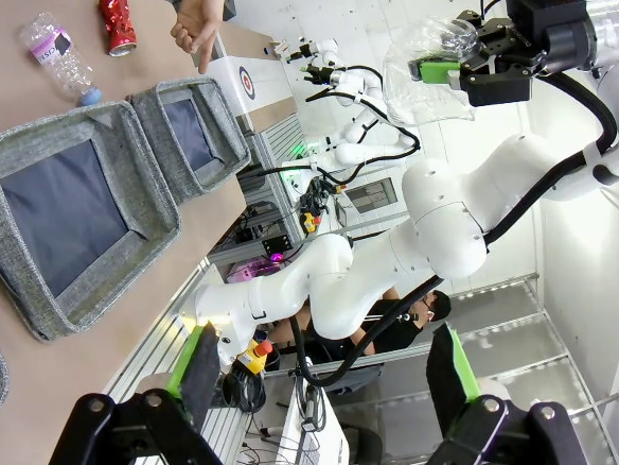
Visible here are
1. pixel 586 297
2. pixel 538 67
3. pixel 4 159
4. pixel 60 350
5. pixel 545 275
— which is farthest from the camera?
pixel 545 275

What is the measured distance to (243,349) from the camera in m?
0.96

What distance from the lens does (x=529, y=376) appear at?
2.79 m

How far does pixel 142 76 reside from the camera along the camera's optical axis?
0.67 m

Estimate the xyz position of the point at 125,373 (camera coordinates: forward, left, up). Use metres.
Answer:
(0.634, 0.346, -0.263)

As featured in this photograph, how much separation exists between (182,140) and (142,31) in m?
0.26

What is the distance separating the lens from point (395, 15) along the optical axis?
2.86 meters

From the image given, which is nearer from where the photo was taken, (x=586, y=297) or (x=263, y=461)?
(x=263, y=461)

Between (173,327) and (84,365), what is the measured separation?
0.42m

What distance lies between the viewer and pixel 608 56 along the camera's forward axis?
262mm

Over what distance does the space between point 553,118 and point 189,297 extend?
314.1cm

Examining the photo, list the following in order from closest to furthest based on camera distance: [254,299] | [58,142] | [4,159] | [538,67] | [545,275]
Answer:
[538,67]
[4,159]
[58,142]
[254,299]
[545,275]

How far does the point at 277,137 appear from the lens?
2.11 metres

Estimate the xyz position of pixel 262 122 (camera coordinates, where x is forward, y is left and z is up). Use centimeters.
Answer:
(192.4, 24.2, 56.6)

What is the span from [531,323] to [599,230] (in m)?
1.25

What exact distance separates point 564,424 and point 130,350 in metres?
0.54

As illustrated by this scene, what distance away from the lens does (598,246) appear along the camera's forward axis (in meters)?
2.36

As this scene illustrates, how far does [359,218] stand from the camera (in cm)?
325.6

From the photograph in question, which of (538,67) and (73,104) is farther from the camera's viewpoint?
(73,104)

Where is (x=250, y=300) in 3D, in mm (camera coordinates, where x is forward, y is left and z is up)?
(877, 136, -158)

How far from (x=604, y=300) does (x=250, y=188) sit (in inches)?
108.13

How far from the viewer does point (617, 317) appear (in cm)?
217.2
